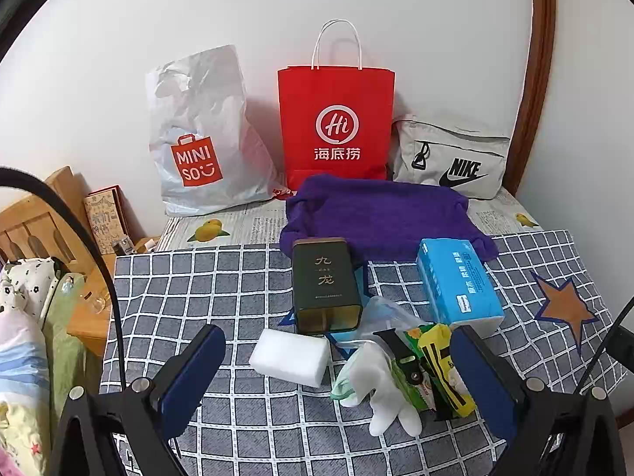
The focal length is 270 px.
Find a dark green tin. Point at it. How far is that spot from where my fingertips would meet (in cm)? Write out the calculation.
Where the fingertips would meet: pixel (337, 320), depth ≈ 13.1 cm
Dark green tin: pixel (326, 285), depth ≈ 32.6 cm
Forward = object depth - fingertip depth = 32.6 - 13.1 = 19.5 cm
Right of the fingertips ≈ -1.5 cm
Down from the fingertips ≈ 0.8 cm
Distance = sqrt(forward^2 + right^2 + down^2) = sqrt(19.5^2 + (-1.5)^2 + 0.8^2) = 19.6 cm
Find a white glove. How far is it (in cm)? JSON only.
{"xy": [386, 388], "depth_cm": 23.6}
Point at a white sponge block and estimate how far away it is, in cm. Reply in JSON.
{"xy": [290, 357], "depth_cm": 27.4}
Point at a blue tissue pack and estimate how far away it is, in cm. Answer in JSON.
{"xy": [459, 281], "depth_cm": 34.1}
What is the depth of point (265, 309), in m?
0.37
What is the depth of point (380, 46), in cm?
50.5
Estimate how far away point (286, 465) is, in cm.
21.5
